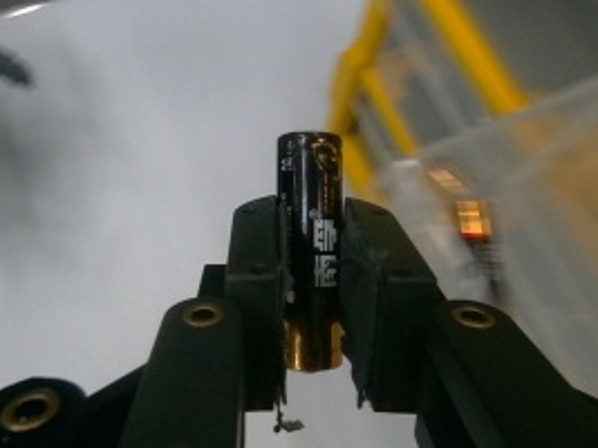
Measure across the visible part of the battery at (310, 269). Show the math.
Actual size: about 4.5 cm
Edges: (310, 133), (310, 370)
Size in the image = 370 - 133 = 237 px
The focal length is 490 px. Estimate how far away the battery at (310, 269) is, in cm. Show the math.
Distance from the camera = focal length * actual size / size in the image = 490 * 4.5 / 237 = 9.3 cm
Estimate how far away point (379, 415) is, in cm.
36.7
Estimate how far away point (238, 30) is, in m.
0.480
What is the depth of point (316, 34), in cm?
47.8
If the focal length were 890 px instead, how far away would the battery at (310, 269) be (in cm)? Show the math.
Distance from the camera = focal length * actual size / size in the image = 890 * 4.5 / 237 = 16.9 cm
